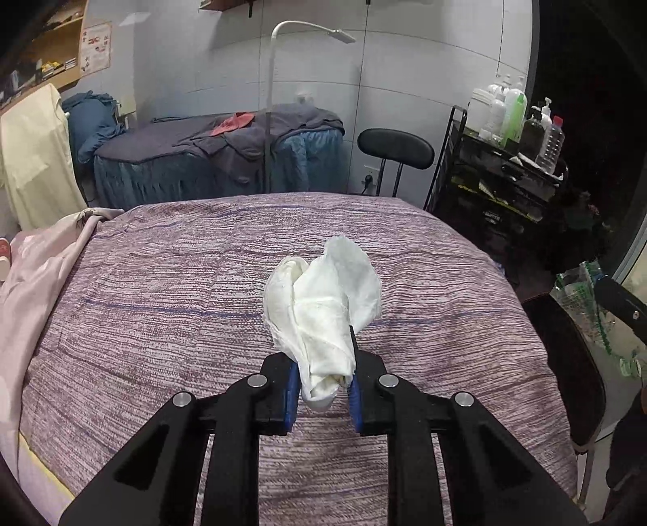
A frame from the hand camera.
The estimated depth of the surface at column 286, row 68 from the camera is 96.1 cm.
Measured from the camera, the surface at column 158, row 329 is 20.4 cm away.
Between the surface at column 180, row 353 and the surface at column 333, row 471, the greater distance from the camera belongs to the surface at column 180, row 353.
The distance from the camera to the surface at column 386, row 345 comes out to 21.5 cm.
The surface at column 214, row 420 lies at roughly 6.2 cm from the camera.
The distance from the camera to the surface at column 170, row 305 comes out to 22.4 cm.
